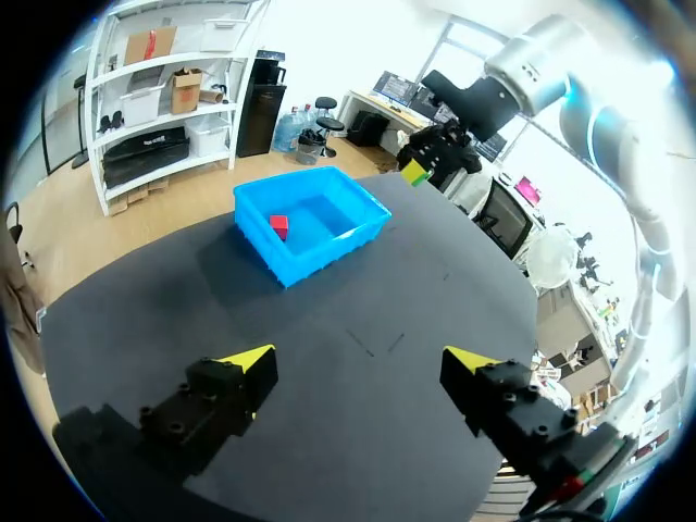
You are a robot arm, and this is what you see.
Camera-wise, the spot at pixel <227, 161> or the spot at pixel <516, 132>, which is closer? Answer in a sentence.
The spot at pixel <227, 161> is nearer.
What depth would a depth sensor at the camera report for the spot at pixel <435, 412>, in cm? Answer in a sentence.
It's 27 centimetres away.
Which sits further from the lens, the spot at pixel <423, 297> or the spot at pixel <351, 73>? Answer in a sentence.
The more distant is the spot at pixel <351, 73>.
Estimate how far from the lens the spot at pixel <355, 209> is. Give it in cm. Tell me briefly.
Roughly 45 centimetres from the viewpoint.
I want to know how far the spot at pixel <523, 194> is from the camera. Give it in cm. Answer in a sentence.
The depth is 209 centimetres.
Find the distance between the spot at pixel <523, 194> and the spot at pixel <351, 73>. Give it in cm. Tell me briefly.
Roughly 242 centimetres.
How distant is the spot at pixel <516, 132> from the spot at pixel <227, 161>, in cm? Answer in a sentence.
I get 325 centimetres.
